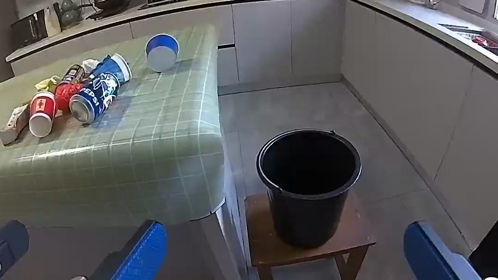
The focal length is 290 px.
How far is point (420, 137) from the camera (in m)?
1.37
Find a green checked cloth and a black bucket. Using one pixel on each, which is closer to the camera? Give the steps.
Green checked cloth: at (151, 158), depth ≈ 37.9 cm
Black bucket: at (308, 169), depth ≈ 76.7 cm
Compare the depths: 37.9 < 76.7
Closer: green checked cloth
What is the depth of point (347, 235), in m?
0.73
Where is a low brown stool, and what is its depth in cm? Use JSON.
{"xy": [351, 238], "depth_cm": 72.6}
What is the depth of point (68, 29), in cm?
168.3
